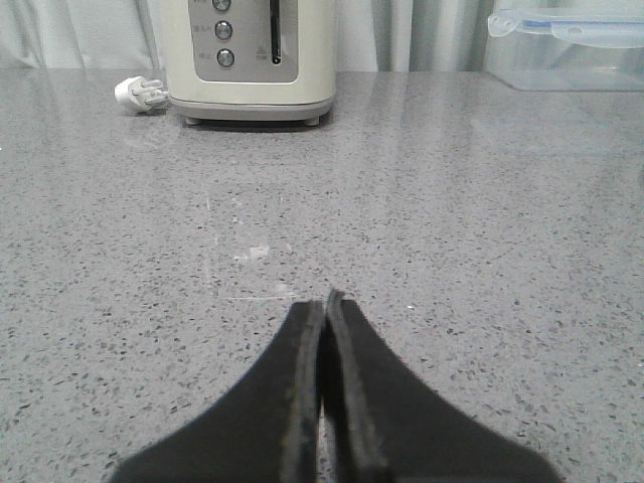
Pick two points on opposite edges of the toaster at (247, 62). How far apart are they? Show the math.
Actual span ≈ 13.9 cm
Edges: (166, 62), (335, 62)
Span in pixels = 335 - 166 = 169 px
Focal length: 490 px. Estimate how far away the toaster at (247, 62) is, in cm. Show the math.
Distance = focal length * actual span / span in pixels = 490 * 13.9 / 169 = 40.3 cm
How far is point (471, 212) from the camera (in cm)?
30.5
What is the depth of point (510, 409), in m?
0.176
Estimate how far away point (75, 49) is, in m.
0.626
